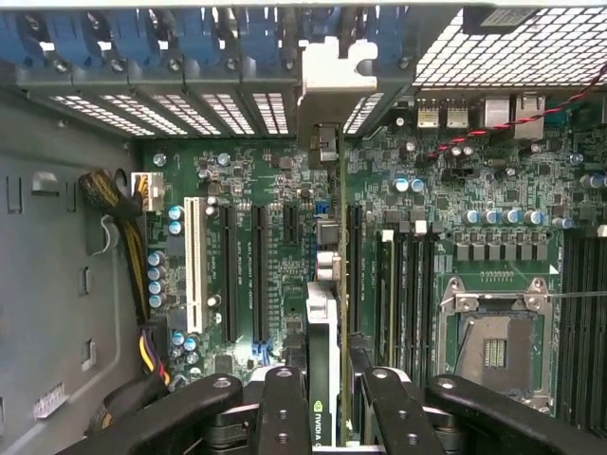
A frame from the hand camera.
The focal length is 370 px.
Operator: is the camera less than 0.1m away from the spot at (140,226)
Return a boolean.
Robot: false
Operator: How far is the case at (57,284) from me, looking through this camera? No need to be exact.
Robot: approx. 0.17m
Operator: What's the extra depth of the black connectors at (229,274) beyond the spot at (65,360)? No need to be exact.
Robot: approx. 0.07m
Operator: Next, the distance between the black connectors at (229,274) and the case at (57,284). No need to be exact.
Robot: approx. 0.10m
